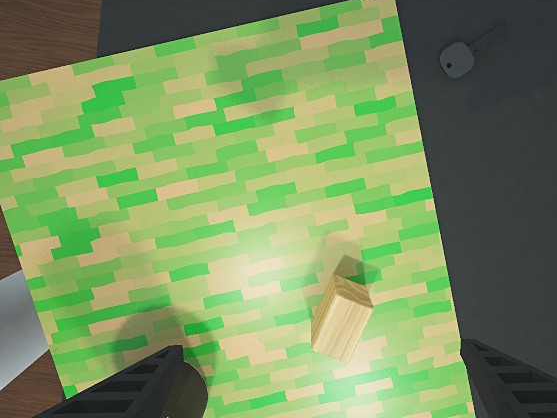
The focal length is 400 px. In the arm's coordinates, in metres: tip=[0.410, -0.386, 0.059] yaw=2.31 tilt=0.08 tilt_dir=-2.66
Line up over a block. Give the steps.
Block: pixel (340, 319)
Spot straight below the gripper: (315, 235)
Error right in the picture ≈ 0.016 m
Error up in the picture ≈ -0.050 m
Picture right, in the arm's axes = (cos(yaw), sin(yaw)) = (cos(2.31), sin(2.31)) = (-0.674, 0.739)
Picture up, in the arm's axes = (-sin(yaw), cos(yaw)) = (-0.739, -0.674)
Move = error right · picture right + error up · picture up = 0.016 · (-0.674, 0.739) + (-0.050) · (-0.739, -0.674) = (0.026, 0.046) m
New position = tip + move = (0.410, -0.386) + (0.026, 0.046) = (0.436, -0.340) m
Length of the move = √(0.026² + 0.046²) = 0.053 m
Lined up before the move (within 0.02 m)? 0.053 ≥ 0.02, so no
